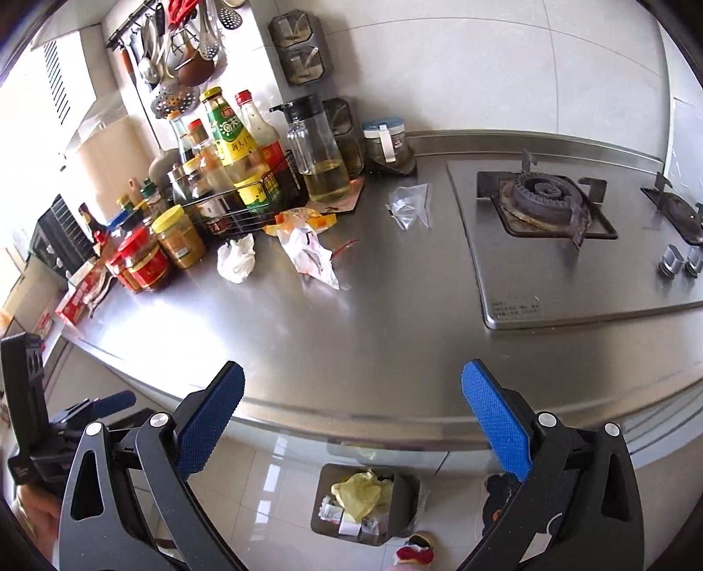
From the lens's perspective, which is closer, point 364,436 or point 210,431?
point 210,431

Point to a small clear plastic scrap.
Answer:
[409, 204]

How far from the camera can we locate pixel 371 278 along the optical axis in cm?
30.7

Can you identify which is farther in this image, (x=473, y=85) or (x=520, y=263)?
(x=473, y=85)

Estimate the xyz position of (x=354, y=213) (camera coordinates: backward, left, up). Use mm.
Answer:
(-422, -5, 121)

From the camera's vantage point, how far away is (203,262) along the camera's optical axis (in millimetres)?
445

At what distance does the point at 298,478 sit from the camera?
824 millimetres

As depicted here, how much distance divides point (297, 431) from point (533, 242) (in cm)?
32.5

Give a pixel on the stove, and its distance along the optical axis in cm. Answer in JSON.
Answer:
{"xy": [549, 207], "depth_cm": 27.8}

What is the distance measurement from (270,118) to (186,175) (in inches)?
7.66

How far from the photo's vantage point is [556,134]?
428mm

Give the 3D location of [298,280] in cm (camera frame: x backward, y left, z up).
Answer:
(-33.8, 6.6, 1.2)

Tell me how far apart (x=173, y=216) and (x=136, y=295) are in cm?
21.1

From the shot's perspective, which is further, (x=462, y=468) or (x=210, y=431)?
(x=462, y=468)

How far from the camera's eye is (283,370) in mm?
247

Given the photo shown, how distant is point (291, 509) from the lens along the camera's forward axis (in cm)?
73.7

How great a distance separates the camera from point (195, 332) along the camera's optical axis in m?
0.317

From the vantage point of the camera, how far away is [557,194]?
0.961 feet

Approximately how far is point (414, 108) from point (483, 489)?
1.131 metres
